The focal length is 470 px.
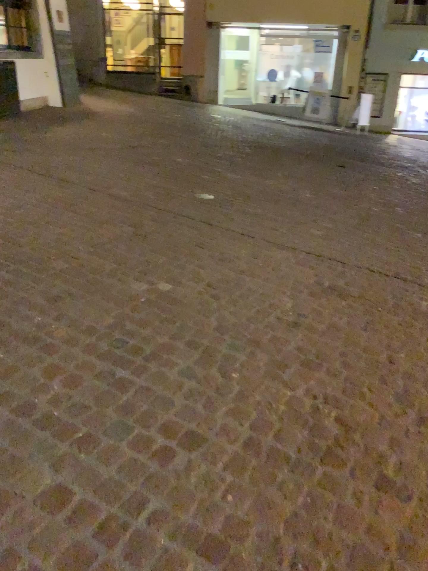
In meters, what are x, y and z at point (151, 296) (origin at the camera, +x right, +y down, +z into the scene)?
(-0.35, 0.10, 2.67)

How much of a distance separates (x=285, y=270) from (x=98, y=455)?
200 centimetres

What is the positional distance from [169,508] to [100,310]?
126 centimetres

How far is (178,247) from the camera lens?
3.41 meters

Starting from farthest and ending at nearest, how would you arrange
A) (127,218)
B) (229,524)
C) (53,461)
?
(127,218) > (53,461) > (229,524)

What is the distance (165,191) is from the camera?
474 centimetres

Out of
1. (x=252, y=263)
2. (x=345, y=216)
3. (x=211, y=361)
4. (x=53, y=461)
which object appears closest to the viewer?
(x=53, y=461)

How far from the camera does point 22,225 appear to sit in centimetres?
346

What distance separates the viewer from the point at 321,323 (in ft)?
8.54

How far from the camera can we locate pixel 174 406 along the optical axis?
1859mm

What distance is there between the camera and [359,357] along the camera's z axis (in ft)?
7.62

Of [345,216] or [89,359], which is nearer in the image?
[89,359]

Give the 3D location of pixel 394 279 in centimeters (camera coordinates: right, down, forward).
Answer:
(129, 0, 337)

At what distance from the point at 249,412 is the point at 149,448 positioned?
1.41 feet

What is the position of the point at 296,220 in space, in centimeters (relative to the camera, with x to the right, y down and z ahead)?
(77, -54, 438)

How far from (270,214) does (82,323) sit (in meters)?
2.58

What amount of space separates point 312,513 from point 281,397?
552mm

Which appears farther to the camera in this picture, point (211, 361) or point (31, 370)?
point (211, 361)

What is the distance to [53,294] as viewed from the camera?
101 inches

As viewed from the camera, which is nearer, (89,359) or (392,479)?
(392,479)

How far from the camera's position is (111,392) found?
1.89m

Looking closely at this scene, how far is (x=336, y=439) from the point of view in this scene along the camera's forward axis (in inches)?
69.7

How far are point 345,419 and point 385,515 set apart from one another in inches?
17.2
